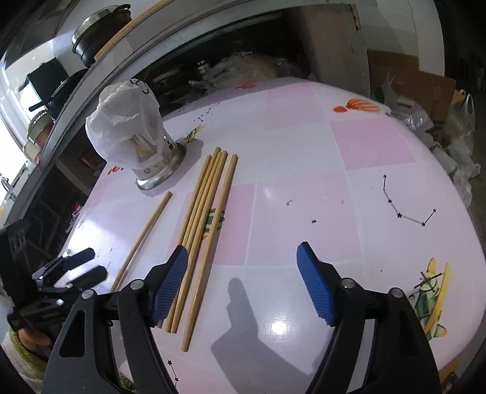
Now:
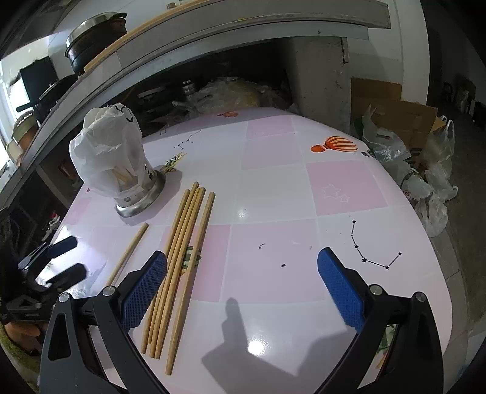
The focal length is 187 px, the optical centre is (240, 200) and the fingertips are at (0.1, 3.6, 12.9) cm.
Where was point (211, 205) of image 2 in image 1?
[234, 166]
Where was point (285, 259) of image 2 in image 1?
[316, 215]
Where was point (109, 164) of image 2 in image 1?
[127, 134]
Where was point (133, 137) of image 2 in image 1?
[150, 107]
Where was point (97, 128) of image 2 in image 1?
[112, 100]
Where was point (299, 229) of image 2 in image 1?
[329, 184]
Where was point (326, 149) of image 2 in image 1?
[349, 109]
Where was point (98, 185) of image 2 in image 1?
[116, 157]
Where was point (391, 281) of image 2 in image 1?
[428, 239]
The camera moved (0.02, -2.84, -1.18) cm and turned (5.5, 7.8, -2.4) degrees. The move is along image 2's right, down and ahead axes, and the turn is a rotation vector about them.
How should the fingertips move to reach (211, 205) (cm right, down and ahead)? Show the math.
In image 1: (234, 166)
Lens distortion: small
Without the rotation = (234, 166) rotated by (-5.5, -7.8, 2.4) degrees = (210, 183)
Shift in y = 183 - 205 = -22 px
Pixels from centre = 183 - 200 = -17 px
Depth = (focal length * move down - pixels from centre * move ahead) / shift = (187 * (-2.84) - (-17) * (-1.18)) / (-22) = (-531.08 - 20.06) / (-22) = -551.14 / (-22) = 25.1 cm
Right of the camera = (x - centre x) * depth / focal length = (211 - 240) * 25.1 / 187 = -3.9 cm
Down from the camera = (y - centre y) * depth / focal length = (205 - 200) * 25.1 / 187 = 0.7 cm
From the fingertips = (right, down, depth) - fingertips = (-3.9, 0.7, 25.1) - (0.1, 3.6, 12.9) = (-4.0, -2.9, 12.2) cm
Between the fingers? no
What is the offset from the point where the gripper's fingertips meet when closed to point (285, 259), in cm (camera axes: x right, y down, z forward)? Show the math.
In image 1: (316, 215)
Lens distortion: too large to triangulate
Depth: about 17.7 cm
Right of the camera: about 4.5 cm
Down from the camera: about 6.0 cm
From the fingertips = (right, down, depth) - fingertips = (4.5, 6.0, 17.7) - (0.1, 3.6, 12.9) = (4.4, 2.4, 4.8) cm
Between the fingers? no
